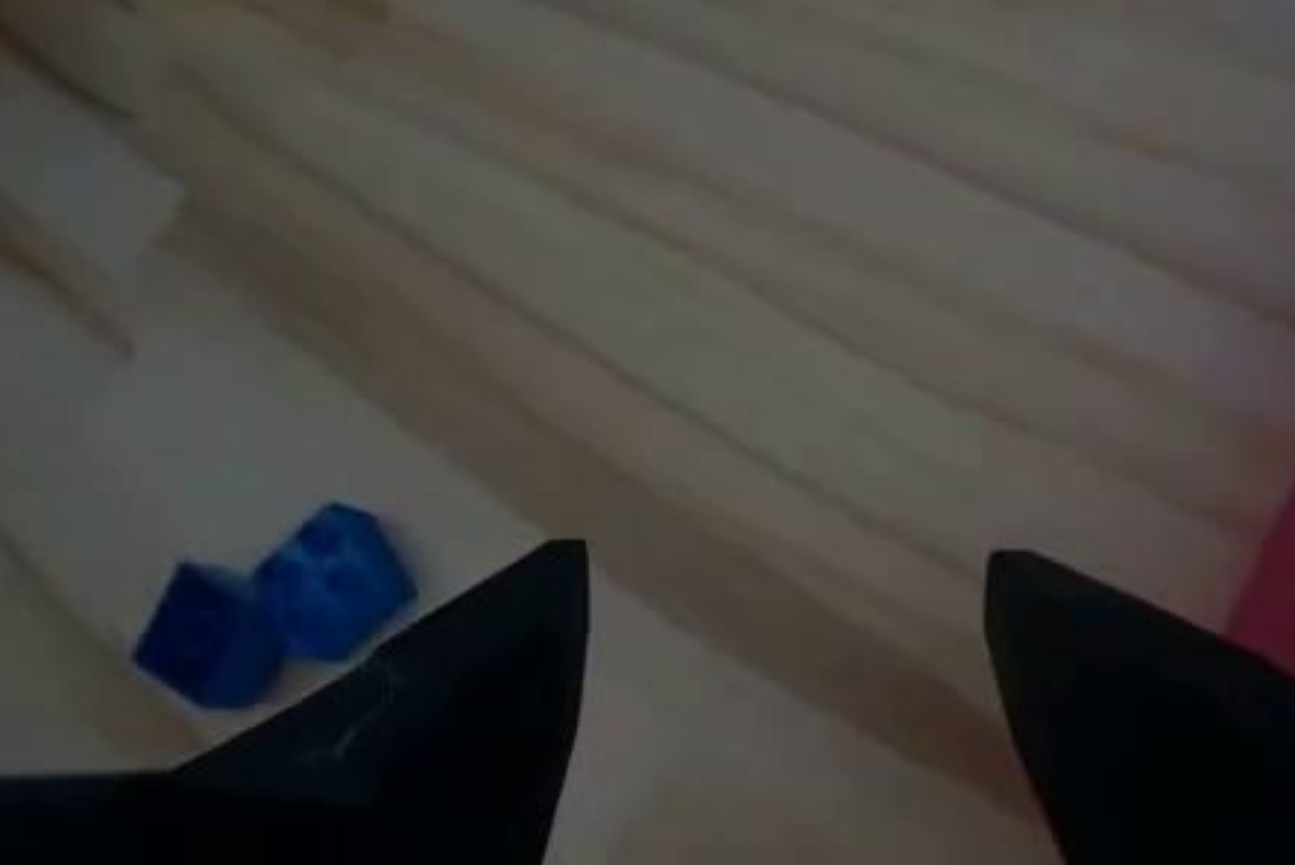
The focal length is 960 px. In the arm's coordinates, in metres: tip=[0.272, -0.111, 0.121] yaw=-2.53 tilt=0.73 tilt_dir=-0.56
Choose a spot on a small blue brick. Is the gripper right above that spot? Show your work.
Small blue brick: at (279, 602)
Going straight down, the gripper lands at: (932, 644)
Error right in the picture ≈ -0.174 m
Error up in the picture ≈ 0.013 m
Picture right, in the arm's axes = (cos(yaw), sin(yaw)) = (cos(-2.53), sin(-2.53)) = (-0.819, -0.574)
Picture up, in the arm's axes = (-sin(yaw), cos(yaw)) = (0.574, -0.819)
Move = error right * picture right + error up * picture up = -0.174 * (-0.819, -0.574) + 0.013 * (0.574, -0.819) = (0.150, 0.089) m
New position = tip + move = (0.272, -0.111) + (0.150, 0.089) = (0.422, -0.022) m
Distance to move = sqrt(0.150^2 + 0.089^2) = 0.174 m
Lined up (within 0.02 m)? 0.174 >= 0.02, so no
